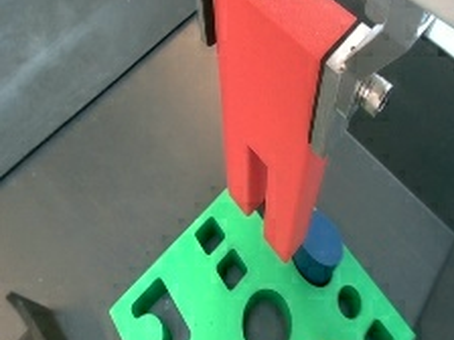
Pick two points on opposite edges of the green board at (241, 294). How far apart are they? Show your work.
Physical size ~ 27.9 cm
Opposite edges: (124, 294), (382, 294)
Size in pixels = 382 - 124 = 258 px
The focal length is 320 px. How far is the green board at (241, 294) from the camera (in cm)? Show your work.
Depth = focal length * physical size / size in pixels = 320 * 27.9 / 258 = 34.6 cm
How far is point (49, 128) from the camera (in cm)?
46.3
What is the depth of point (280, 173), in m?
0.165
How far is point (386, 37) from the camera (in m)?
0.092
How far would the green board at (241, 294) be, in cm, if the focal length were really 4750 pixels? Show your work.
Depth = focal length * physical size / size in pixels = 4750 * 27.9 / 258 = 513.7 cm
